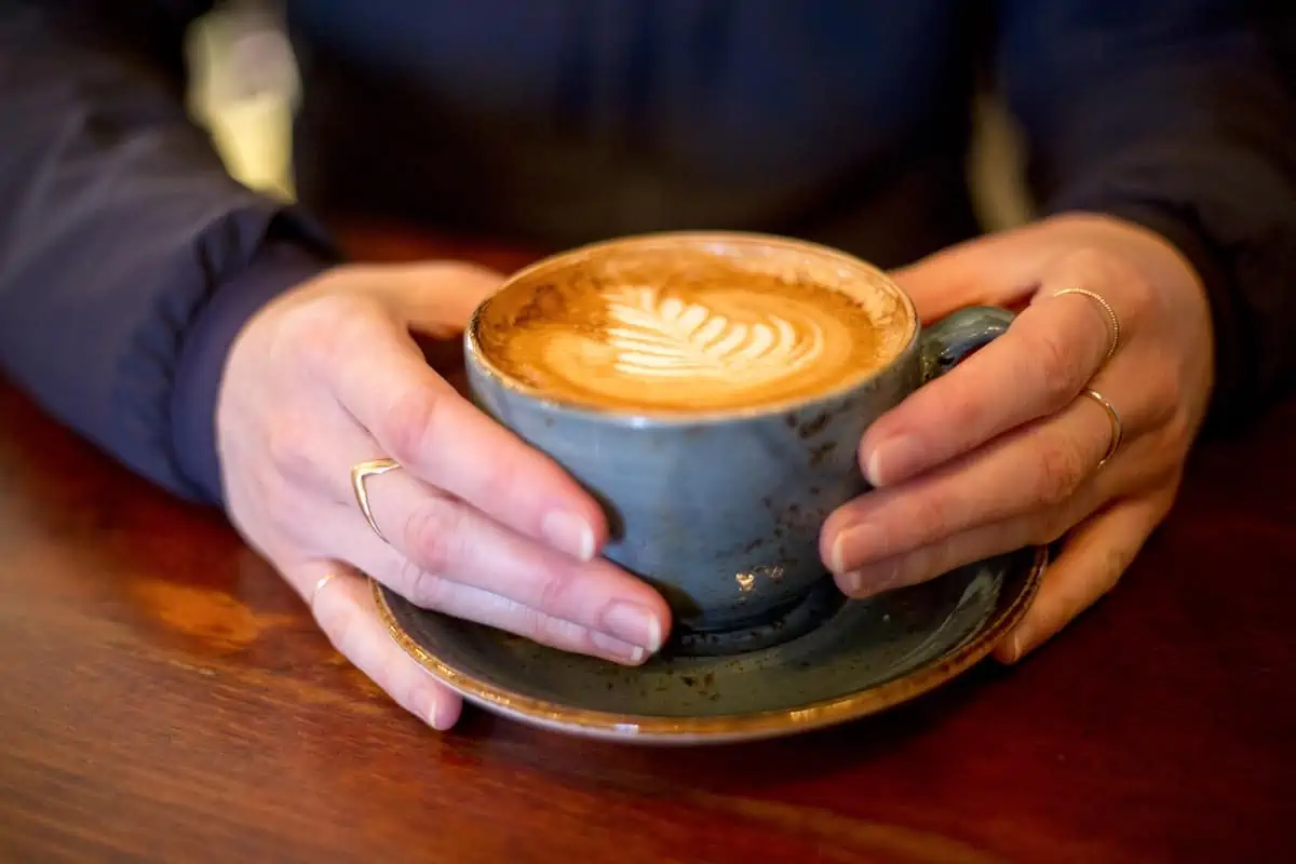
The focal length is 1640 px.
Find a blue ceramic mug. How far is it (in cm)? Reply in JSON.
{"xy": [730, 466], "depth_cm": 33.2}
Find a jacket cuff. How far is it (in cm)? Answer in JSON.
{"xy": [215, 351], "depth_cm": 44.2}
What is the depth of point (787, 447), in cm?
33.3
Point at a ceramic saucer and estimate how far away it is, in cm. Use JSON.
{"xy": [743, 683], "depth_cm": 35.5}
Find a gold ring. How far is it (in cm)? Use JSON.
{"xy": [363, 494], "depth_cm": 37.7}
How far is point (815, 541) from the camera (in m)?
0.35
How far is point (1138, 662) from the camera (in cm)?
36.5
